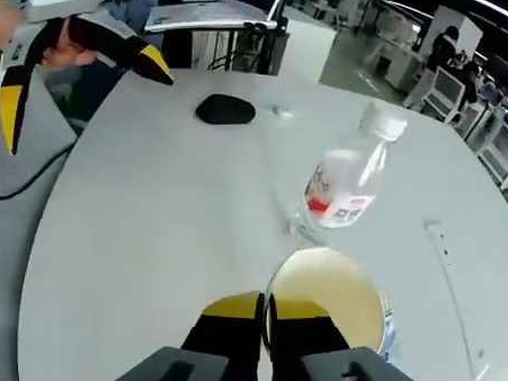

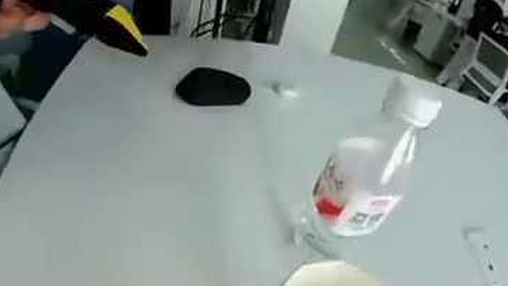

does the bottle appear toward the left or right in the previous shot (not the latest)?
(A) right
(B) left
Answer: A
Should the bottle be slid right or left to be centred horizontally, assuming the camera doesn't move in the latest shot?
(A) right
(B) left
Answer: B
